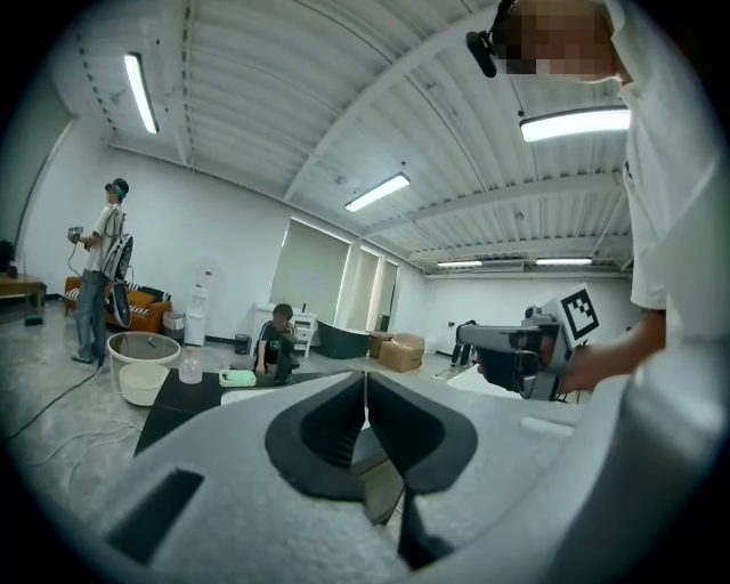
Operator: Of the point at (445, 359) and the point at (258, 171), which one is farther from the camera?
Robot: the point at (445, 359)
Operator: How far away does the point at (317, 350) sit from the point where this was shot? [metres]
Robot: 3.44 metres
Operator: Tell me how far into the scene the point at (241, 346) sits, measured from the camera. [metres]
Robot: 2.28 metres
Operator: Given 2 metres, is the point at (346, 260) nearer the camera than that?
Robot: no
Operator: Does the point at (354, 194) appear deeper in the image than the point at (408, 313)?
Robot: no
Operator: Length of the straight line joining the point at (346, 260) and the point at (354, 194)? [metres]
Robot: 1.67 metres
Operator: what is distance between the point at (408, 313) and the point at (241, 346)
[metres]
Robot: 4.66 metres
